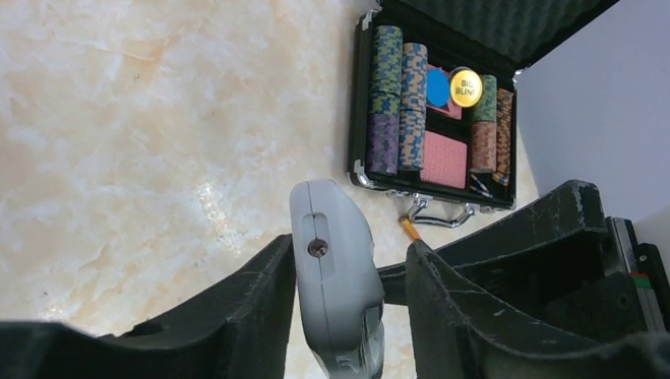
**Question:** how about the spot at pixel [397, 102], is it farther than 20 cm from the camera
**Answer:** Yes

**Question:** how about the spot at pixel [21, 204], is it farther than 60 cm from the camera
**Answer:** No

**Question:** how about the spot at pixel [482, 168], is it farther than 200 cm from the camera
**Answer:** No

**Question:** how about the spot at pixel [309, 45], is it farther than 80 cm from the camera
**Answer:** No

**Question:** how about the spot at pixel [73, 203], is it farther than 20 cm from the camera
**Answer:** Yes

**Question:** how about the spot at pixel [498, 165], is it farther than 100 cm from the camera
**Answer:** No

